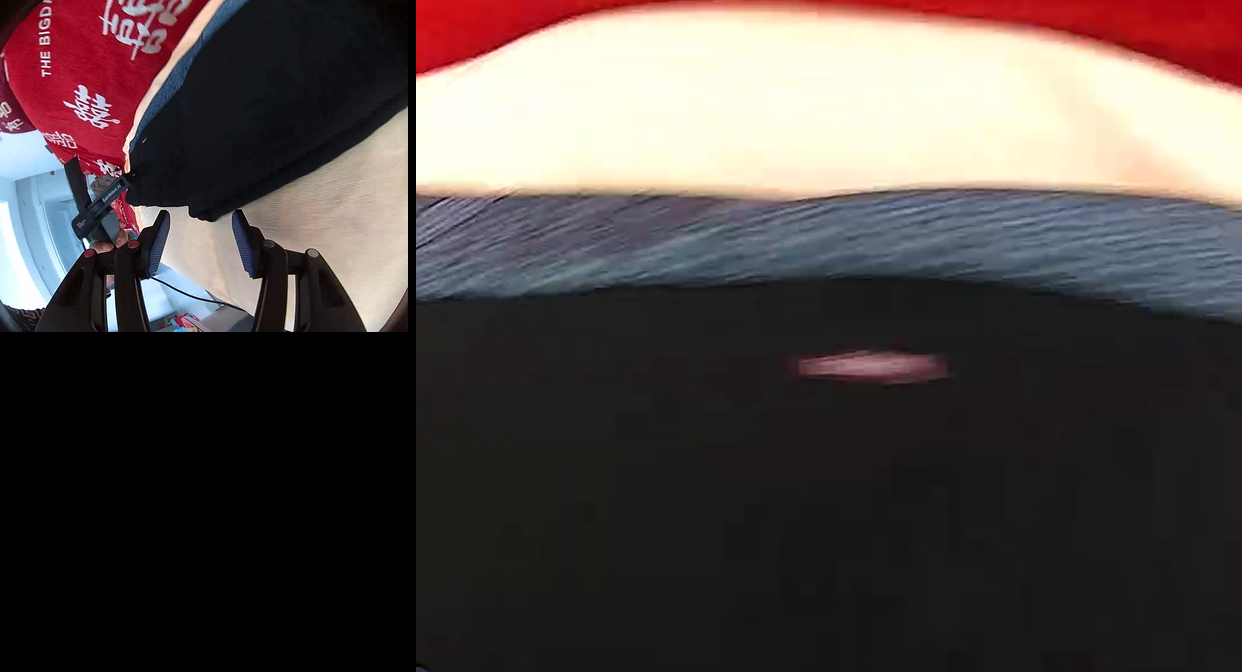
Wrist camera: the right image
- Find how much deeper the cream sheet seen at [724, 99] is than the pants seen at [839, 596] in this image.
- 0.058 m
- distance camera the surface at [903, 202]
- 0.176 m
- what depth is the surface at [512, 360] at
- 0.167 m
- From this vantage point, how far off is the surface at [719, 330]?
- 0.169 m
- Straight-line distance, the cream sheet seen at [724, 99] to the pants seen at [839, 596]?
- 0.135 m
